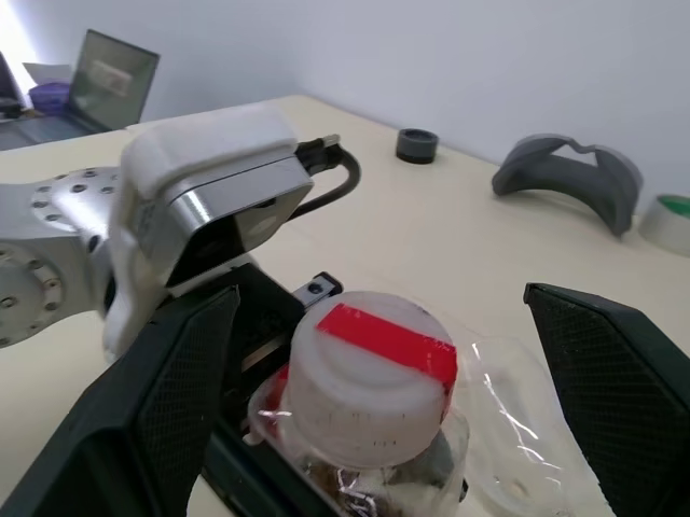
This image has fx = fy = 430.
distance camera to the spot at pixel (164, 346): 0.069 m
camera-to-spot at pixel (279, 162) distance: 0.111 m
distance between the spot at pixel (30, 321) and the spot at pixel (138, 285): 0.077 m
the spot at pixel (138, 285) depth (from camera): 0.132 m
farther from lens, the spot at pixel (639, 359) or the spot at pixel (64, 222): the spot at pixel (64, 222)
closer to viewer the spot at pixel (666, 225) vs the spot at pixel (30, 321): the spot at pixel (30, 321)
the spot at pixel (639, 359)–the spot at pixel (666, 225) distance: 0.551 m
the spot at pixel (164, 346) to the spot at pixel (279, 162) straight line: 0.060 m
